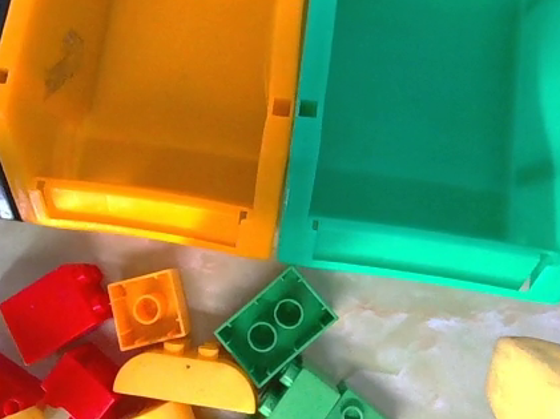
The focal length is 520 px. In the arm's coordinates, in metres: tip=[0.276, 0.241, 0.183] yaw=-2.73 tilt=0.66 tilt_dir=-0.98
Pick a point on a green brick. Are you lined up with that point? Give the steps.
Green brick: at (287, 315)
Spot straight below the gripper: (274, 312)
Offset right in the picture ≈ 0.006 m
Offset up in the picture ≈ -0.001 m
Picture right, in the arm's axes = (cos(yaw), sin(yaw)) = (cos(-2.73), sin(-2.73)) = (-0.916, -0.400)
Picture up, in the arm's axes = (-sin(yaw), cos(yaw)) = (0.400, -0.916)
Move = offset right * picture right + offset up * picture up = 0.006 * (-0.916, -0.400) + (-0.001) * (0.400, -0.916) = (-0.006, -0.001) m
Goal = tip + move = (0.276, 0.241) + (-0.006, -0.001) = (0.270, 0.240) m
Distance to move = sqrt((-0.006)^2 + (-0.001)^2) = 0.006 m
Lined up (within 0.02 m)? 0.006 < 0.02, so yes
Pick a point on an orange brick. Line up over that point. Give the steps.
Orange brick: at (149, 302)
Spot straight below the gripper: (274, 312)
Offset right in the picture ≈ -0.060 m
Offset up in the picture ≈ 0.005 m
Picture right, in the arm's axes = (cos(yaw), sin(yaw)) = (cos(-2.73), sin(-2.73)) = (-0.916, -0.400)
Picture up, in the arm's axes = (-sin(yaw), cos(yaw)) = (0.400, -0.916)
Move = offset right * picture right + offset up * picture up = -0.060 * (-0.916, -0.400) + 0.005 * (0.400, -0.916) = (0.057, 0.019) m
Goal = tip + move = (0.276, 0.241) + (0.057, 0.019) = (0.333, 0.260) m
Distance to move = sqrt(0.057^2 + 0.019^2) = 0.060 m
Already lined up (within 0.02 m)? 0.060 >= 0.02, so no
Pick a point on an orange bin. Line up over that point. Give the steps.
Orange bin: at (140, 109)
Spot straight below the gripper: (274, 312)
Offset right in the picture ≈ -0.068 m
Offset up in the picture ≈ 0.106 m
Picture right, in the arm's axes = (cos(yaw), sin(yaw)) = (cos(-2.73), sin(-2.73)) = (-0.916, -0.400)
Picture up, in the arm's axes = (-sin(yaw), cos(yaw)) = (0.400, -0.916)
Move = offset right * picture right + offset up * picture up = -0.068 * (-0.916, -0.400) + 0.106 * (0.400, -0.916) = (0.105, -0.070) m
Goal = tip + move = (0.276, 0.241) + (0.105, -0.070) = (0.381, 0.171) m
Distance to move = sqrt(0.105^2 + (-0.070)^2) = 0.126 m
Already lined up (within 0.02 m)? 0.126 >= 0.02, so no
